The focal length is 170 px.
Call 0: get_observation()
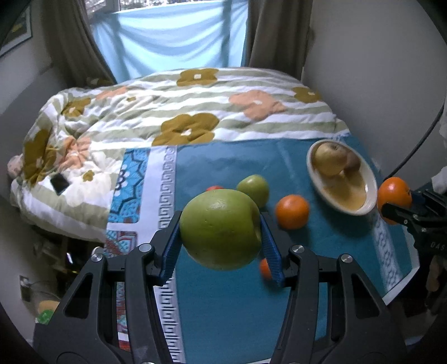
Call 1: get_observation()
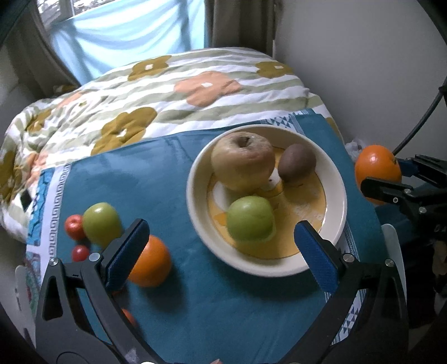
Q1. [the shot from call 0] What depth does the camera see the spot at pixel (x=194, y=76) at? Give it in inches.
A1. 39.0 in.

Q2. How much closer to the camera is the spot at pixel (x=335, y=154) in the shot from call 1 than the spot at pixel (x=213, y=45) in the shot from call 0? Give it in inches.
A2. 36.8 in.

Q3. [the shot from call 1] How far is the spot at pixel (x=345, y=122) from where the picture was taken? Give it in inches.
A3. 26.6 in.

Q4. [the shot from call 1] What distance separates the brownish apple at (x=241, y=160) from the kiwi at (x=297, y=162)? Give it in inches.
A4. 3.1 in.

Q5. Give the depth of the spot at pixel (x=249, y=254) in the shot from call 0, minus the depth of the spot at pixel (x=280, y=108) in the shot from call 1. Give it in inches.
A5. -19.7 in.

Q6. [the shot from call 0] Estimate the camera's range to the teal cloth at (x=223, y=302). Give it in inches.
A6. 7.5 in.

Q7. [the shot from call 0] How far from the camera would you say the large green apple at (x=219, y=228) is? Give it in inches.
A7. 3.3 in.

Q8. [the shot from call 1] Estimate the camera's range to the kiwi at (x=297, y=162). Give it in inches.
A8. 7.8 in.

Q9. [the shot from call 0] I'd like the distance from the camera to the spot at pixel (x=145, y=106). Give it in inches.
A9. 31.7 in.

